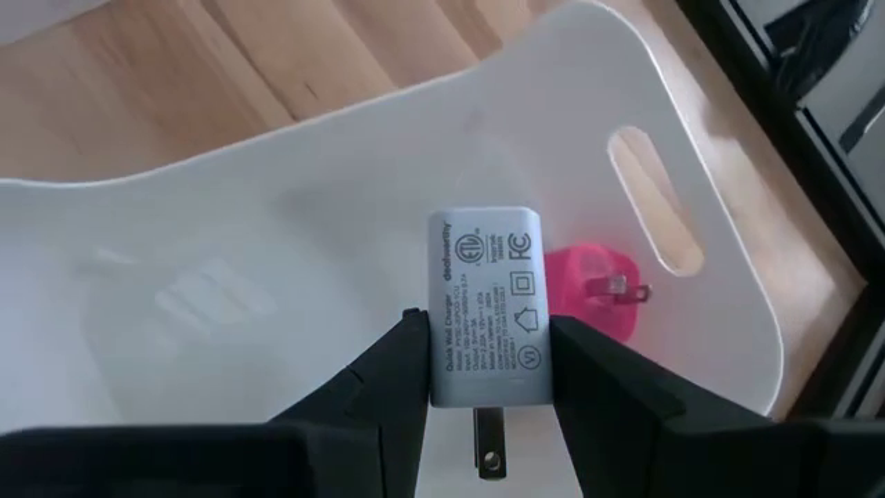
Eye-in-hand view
**How far is the small white charger plug at pixel (487,299) from me, looking through this camera? Roughly is fine.**
4 in.

